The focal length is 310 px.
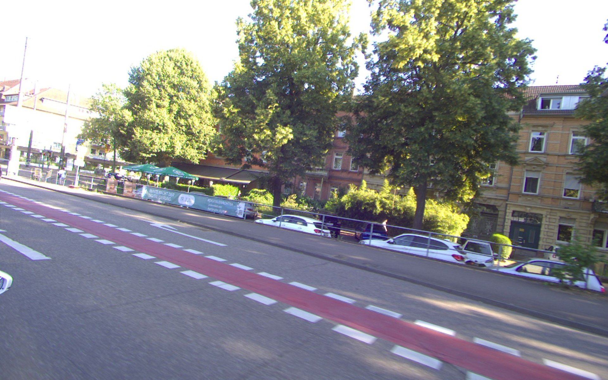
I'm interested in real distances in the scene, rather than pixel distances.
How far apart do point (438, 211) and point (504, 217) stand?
7310 millimetres

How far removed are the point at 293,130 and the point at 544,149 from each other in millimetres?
22469

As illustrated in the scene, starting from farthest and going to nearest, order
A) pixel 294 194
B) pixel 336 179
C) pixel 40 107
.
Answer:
pixel 40 107, pixel 294 194, pixel 336 179

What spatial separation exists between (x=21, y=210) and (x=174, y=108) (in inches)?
1257

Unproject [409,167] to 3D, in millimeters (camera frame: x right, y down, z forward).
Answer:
(5263, -1487, 15808)

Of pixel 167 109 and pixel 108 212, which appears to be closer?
pixel 108 212

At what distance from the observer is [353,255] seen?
9279 millimetres

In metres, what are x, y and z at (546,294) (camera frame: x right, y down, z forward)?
(5.66, 2.16, 7.33)

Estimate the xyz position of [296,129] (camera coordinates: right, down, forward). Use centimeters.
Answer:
(-51, -404, 1916)

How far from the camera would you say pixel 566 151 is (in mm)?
25815

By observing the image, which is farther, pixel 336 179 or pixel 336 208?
pixel 336 179

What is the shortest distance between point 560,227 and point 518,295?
99.8 ft

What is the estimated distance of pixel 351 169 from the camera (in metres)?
35.3

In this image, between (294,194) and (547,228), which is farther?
(294,194)

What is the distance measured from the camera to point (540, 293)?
24.3 ft

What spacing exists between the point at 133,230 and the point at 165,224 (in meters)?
1.87

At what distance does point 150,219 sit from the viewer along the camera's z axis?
12090 millimetres

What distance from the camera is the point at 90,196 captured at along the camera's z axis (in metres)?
17.1

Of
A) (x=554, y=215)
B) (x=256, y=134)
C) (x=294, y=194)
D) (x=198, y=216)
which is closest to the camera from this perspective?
(x=198, y=216)

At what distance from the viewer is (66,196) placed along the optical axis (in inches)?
645

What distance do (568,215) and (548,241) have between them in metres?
2.46

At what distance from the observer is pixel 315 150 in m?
19.6

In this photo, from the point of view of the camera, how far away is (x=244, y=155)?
20689 mm
